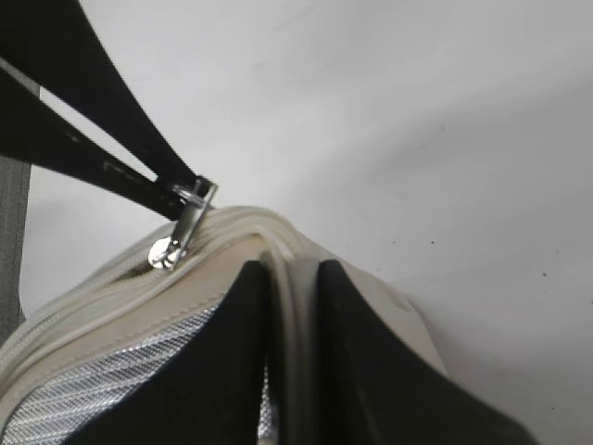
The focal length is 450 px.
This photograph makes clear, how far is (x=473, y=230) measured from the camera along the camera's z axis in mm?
236

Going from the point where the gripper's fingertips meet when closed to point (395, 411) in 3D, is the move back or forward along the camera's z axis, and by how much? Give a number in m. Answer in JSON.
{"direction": "back", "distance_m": 0.060}

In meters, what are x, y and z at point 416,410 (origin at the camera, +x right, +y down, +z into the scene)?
(0.016, 0.027, 0.061)

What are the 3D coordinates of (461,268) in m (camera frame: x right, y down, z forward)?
(0.083, 0.032, 0.233)

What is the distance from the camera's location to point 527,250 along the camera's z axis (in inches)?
8.78

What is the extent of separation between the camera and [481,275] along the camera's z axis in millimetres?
228

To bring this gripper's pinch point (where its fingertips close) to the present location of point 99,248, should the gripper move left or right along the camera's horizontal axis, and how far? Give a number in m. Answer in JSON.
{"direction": "left", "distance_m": 0.150}

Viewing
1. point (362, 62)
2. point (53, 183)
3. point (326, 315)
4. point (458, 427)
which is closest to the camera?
point (458, 427)

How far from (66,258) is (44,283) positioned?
0.092 feet

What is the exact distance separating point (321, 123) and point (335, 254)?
0.087 metres

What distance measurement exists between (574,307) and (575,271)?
1.7 cm

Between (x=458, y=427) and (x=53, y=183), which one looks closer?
(x=458, y=427)

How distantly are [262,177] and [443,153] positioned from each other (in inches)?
4.54

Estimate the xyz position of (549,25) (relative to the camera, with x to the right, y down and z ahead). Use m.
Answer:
(0.137, -0.098, 0.250)

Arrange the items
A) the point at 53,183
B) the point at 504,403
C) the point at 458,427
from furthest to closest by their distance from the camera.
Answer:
the point at 53,183, the point at 504,403, the point at 458,427

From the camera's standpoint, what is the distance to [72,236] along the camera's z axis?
0.364 m

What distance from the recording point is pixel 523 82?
9.74 inches

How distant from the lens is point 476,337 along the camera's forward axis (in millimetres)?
222

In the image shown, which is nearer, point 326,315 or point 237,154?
point 326,315

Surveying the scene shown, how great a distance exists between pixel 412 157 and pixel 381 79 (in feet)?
0.190

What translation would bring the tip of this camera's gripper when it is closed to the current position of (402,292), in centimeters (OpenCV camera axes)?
(5.7, 2.1, 12.1)

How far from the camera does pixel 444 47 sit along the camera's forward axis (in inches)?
10.75

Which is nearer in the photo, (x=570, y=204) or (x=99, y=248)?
(x=570, y=204)

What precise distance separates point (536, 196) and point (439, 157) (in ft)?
0.173

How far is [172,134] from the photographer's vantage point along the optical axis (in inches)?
13.67

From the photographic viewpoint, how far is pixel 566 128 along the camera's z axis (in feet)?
0.760

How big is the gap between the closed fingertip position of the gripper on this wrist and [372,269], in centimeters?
13.9
